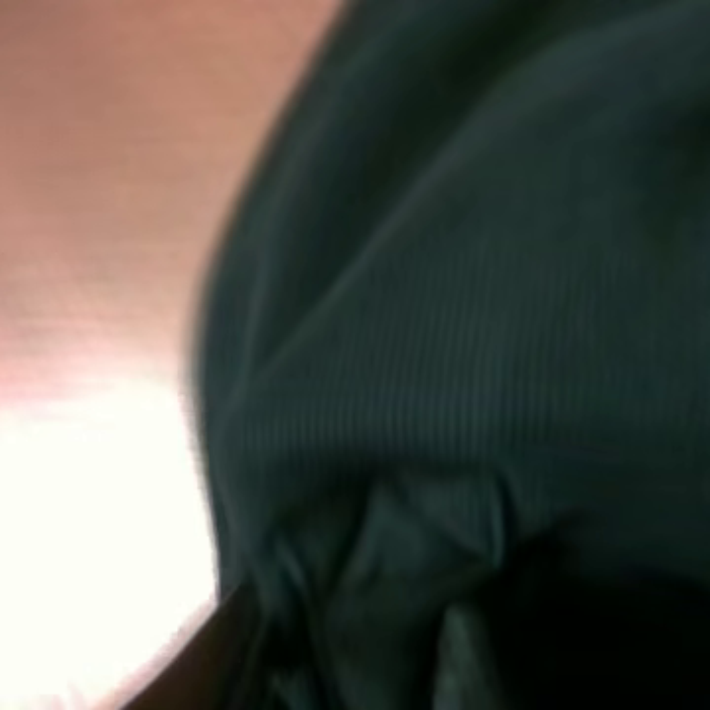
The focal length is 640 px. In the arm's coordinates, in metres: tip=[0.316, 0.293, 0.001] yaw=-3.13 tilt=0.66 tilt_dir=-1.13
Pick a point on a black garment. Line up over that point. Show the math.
Black garment: at (521, 344)
Spot straight below the gripper: (397, 560)
Error right in the picture ~ 0.022 m
Error up in the picture ~ 0.039 m
Picture right, in the arm's axes = (cos(yaw), sin(yaw)) = (cos(-3.13), sin(-3.13)) = (-1.000, -0.012)
Picture up, in the arm's axes = (-sin(yaw), cos(yaw)) = (0.012, -1.000)
Move = error right * picture right + error up * picture up = 0.022 * (-1.000, -0.012) + 0.039 * (0.012, -1.000) = (-0.022, -0.039) m
New position = tip + move = (0.316, 0.293) + (-0.022, -0.039) = (0.294, 0.254) m
Length of the move = sqrt((-0.022)**2 + (-0.039)**2) = 0.045 m
Lined up before the move (within 0.02 m)? 0.045 >= 0.02, so no
